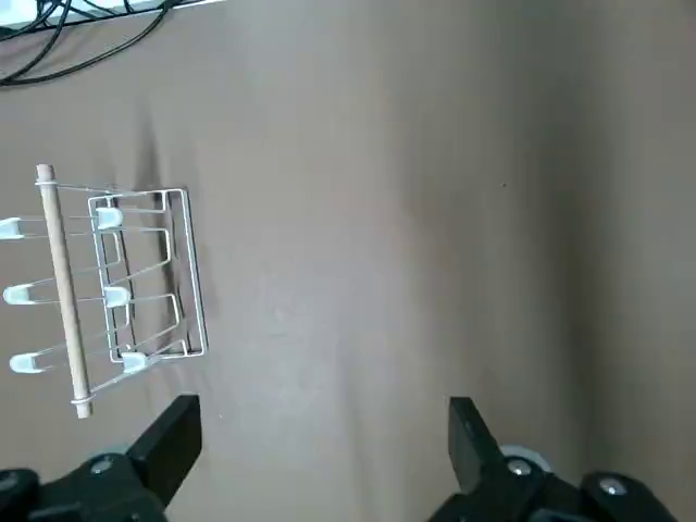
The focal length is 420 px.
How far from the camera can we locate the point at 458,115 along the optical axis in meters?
0.547

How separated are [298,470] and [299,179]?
40.7 cm

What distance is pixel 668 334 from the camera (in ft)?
1.853

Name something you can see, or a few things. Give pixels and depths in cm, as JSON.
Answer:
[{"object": "rack", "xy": [194, 272], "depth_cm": 57.3}]

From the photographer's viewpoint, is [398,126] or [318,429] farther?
[318,429]

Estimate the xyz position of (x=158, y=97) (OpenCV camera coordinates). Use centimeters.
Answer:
(-25.5, -22.6, 55.7)

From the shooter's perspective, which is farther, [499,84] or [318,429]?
[318,429]

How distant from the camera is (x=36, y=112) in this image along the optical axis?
1.845ft

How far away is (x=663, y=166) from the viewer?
21.50 inches

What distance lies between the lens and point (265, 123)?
0.556 metres

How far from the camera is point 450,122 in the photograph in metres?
0.548

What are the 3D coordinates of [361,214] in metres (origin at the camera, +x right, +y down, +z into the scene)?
(0.016, -0.069, 0.562)

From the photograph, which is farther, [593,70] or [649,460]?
[649,460]

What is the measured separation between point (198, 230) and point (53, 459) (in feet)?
1.316

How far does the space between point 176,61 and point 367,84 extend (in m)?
0.253

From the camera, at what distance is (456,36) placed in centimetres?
53.9

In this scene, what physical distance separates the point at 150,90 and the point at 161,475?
0.572m

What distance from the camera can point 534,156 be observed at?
1.802ft
